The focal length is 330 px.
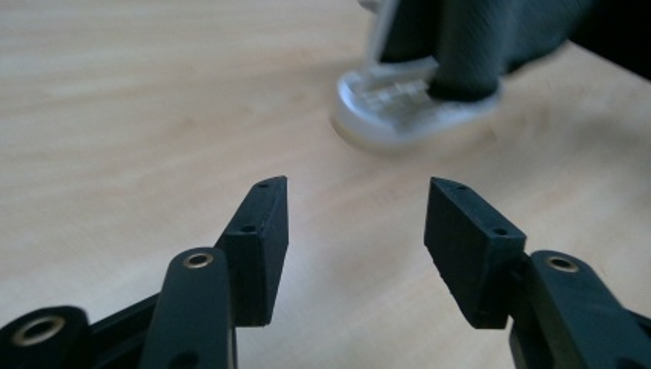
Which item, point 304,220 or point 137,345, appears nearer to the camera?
point 137,345

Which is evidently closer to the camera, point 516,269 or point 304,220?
point 516,269

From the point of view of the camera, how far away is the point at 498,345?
0.163m

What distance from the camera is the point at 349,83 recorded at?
9.65 inches

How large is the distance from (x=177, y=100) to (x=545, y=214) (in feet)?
0.897

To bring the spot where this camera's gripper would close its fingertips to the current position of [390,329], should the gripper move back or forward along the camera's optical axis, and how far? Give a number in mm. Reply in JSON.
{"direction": "forward", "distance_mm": 44}

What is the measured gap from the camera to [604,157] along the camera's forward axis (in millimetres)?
297

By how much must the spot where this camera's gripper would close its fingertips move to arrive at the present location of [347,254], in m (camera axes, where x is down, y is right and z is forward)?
(0.030, 0.002, 0.067)

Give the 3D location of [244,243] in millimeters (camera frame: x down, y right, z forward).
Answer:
(13, -18, 74)

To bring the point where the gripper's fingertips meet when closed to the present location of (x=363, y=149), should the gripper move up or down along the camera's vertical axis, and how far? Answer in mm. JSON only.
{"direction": "up", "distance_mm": 32}

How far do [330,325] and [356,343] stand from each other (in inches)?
0.56

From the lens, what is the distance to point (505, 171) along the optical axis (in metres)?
0.256

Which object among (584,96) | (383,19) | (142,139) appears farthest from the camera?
(584,96)

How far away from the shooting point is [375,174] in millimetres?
226

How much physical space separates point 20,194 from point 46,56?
137 millimetres

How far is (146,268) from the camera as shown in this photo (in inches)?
6.10

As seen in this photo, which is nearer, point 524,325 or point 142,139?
point 524,325

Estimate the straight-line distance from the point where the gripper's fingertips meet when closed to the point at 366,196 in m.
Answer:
0.099

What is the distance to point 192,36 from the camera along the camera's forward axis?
0.999ft

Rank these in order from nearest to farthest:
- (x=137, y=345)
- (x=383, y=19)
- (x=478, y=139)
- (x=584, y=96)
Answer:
1. (x=137, y=345)
2. (x=383, y=19)
3. (x=478, y=139)
4. (x=584, y=96)

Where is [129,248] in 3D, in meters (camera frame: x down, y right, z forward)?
(0.031, -0.095, 0.160)

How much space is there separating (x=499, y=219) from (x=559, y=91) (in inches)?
15.17

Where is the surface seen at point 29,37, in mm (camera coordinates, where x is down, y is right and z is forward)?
(-113, -228, 256)

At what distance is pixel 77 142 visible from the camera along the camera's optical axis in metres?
0.196

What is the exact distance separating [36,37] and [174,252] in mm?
231

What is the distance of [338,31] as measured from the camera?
0.368 m

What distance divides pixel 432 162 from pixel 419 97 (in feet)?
0.199
